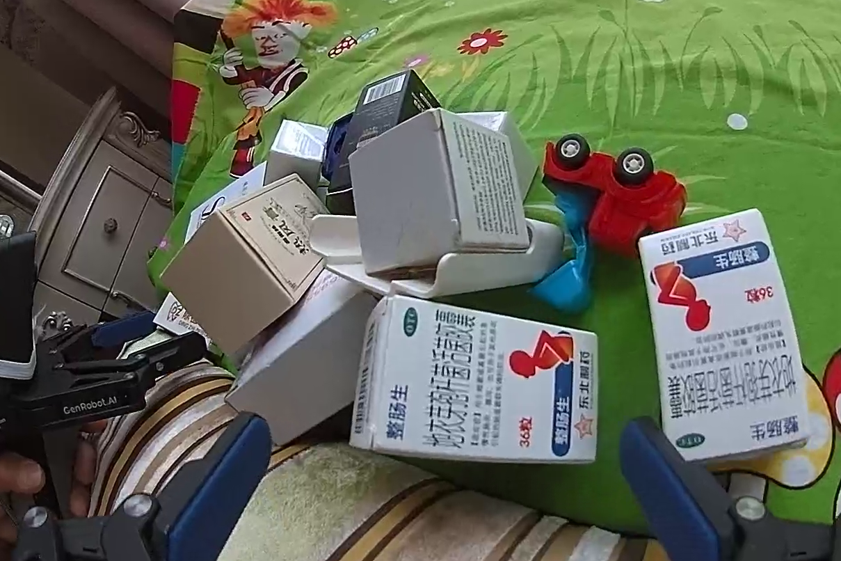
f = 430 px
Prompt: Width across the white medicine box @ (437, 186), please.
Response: 5.4 cm.

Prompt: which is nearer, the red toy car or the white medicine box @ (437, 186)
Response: The white medicine box.

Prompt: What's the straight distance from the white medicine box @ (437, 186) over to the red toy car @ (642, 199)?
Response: 7.2 cm.

